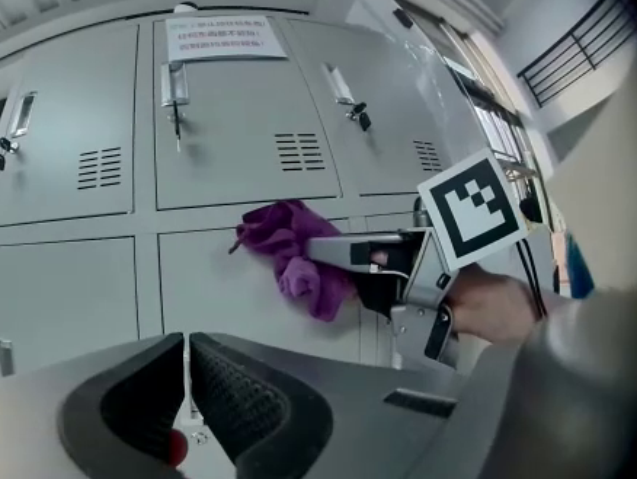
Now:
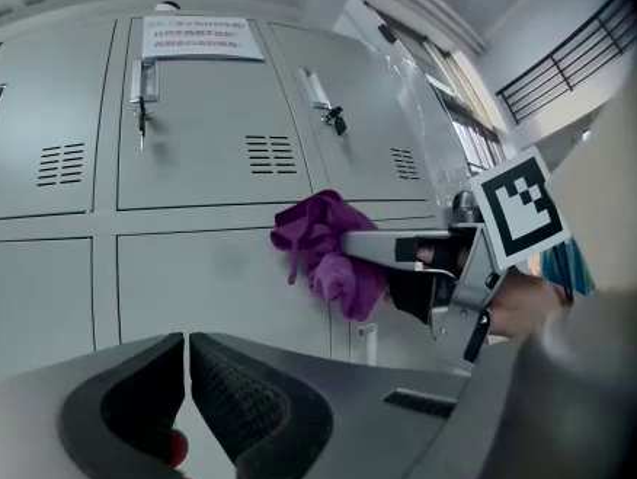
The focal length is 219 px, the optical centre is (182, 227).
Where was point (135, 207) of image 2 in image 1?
[175, 206]
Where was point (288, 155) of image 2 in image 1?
[316, 151]
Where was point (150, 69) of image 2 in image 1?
[178, 72]
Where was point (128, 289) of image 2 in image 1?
[171, 283]
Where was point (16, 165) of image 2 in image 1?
[55, 170]
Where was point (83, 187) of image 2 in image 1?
[123, 189]
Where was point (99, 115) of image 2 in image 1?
[133, 119]
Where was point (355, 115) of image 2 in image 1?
[378, 109]
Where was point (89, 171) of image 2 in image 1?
[127, 173]
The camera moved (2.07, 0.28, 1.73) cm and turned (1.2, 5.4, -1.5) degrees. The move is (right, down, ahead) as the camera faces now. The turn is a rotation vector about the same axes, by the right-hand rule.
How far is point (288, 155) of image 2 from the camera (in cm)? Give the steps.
Match in image 1: (316, 151)
Lens distortion: too large to triangulate
Depth by eye ≈ 28.3 cm
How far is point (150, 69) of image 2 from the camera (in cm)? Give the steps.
Match in image 1: (178, 72)
Lens distortion: too large to triangulate
Depth by eye ≈ 30.8 cm
